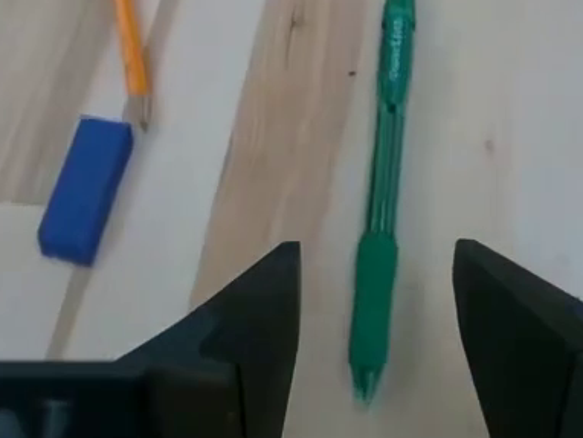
Question: TCP to the orange pencil seen at (121, 6), side/vertical/depth components?
Answer: 0.089m left, 0.050m up, 0.108m forward

Question: how much do we shift the wrist sideways to center the fingers on the small blue eraser seen at (86, 188)
Answer: 0.088m left

Question: How far do the arm's fingertips sit from the green pen seen at (379, 197)?
Answer: around 0.040m

Question: Tell me the along-axis distance from the gripper's tips to the small blue eraser seen at (86, 188).
Answer: around 0.055m

